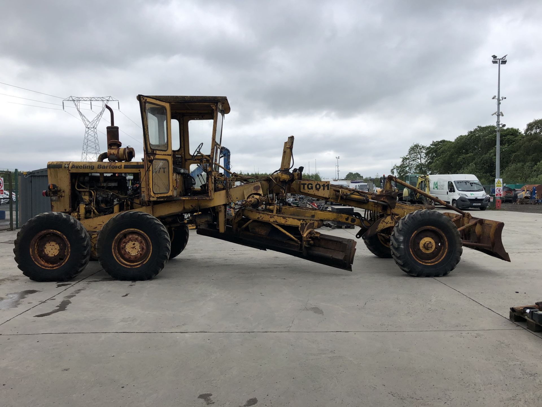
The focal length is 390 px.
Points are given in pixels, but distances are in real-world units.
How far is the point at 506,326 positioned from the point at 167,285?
4.52 metres

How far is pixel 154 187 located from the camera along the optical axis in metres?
6.42

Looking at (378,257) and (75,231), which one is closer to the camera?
(75,231)

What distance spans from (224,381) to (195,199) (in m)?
4.21

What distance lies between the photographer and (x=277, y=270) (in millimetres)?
7090

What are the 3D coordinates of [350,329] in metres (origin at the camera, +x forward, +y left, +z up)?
(4.09, -0.84, -1.34)

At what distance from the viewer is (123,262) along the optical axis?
20.4ft

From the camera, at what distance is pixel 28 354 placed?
11.4 feet

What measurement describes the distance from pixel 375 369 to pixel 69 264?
197 inches

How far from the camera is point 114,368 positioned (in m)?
3.23

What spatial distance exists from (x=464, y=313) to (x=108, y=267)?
16.9 ft

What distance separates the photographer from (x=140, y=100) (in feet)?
20.8

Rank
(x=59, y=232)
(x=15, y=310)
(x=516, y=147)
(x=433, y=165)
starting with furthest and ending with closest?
(x=433, y=165), (x=516, y=147), (x=59, y=232), (x=15, y=310)

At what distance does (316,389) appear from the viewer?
294 centimetres

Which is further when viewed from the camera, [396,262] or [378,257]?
[378,257]

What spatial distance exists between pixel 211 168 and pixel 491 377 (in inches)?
205

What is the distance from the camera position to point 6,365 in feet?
10.8

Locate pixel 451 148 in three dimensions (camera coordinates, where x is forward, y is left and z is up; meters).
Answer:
(53.97, -25.25, 7.71)

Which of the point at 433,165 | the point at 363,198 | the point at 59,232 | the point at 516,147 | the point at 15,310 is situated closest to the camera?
the point at 15,310

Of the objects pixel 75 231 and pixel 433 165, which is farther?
pixel 433 165

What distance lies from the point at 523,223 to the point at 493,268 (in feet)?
33.2

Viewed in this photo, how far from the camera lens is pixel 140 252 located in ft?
20.5

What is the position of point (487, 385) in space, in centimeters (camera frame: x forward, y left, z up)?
(296, -166, -140)
